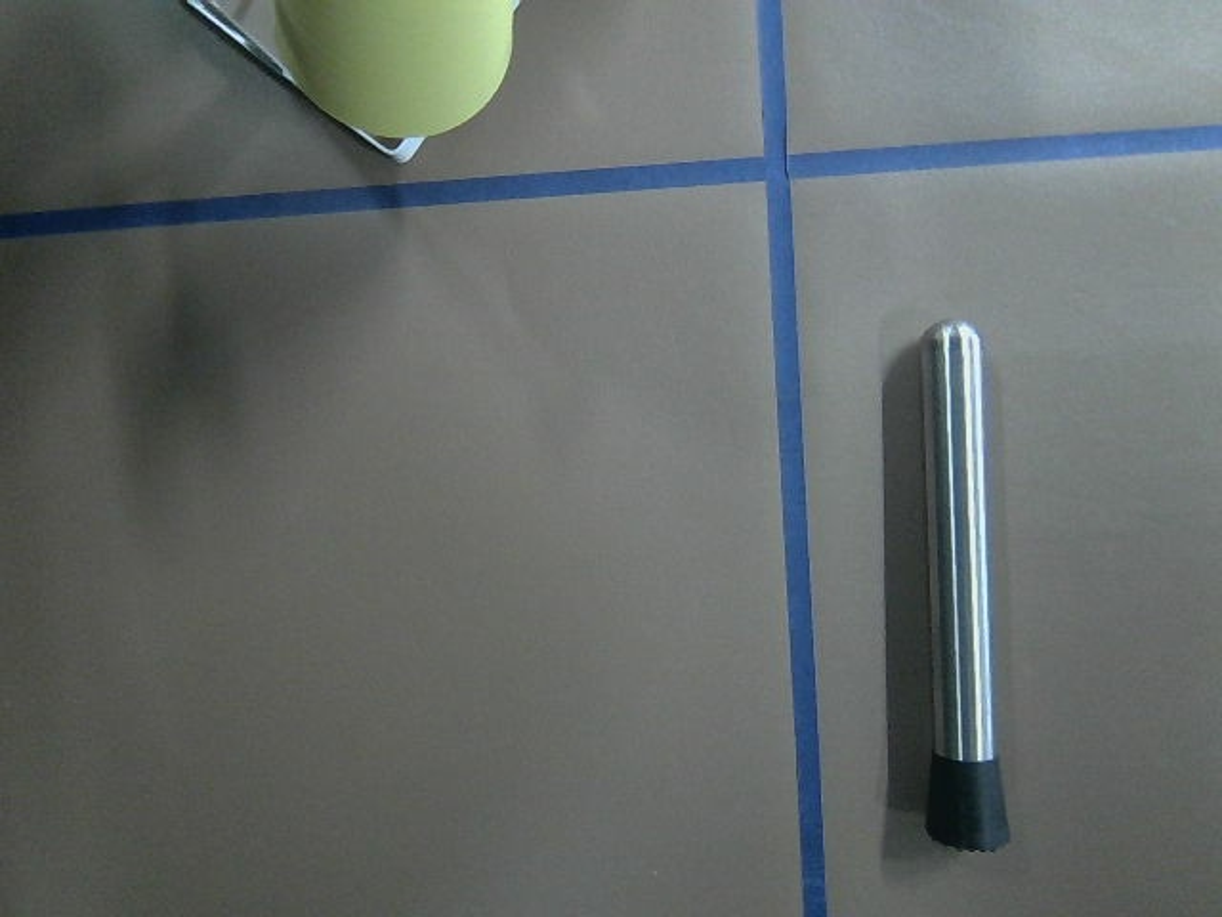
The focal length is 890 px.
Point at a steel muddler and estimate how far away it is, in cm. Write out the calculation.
Position in the image: (959, 591)
Opposite edges: (939, 324), (969, 850)
Size in pixels = sqrt((969 - 939)^2 + (850 - 324)^2) = 527 px
Actual size ≈ 20.8 cm
Distance from the camera = focal length * actual size / size in pixels = 890 * 20.8 / 527 = 35.1 cm
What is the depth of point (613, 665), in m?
0.38
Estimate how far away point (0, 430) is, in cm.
37.9
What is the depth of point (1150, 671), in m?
0.37
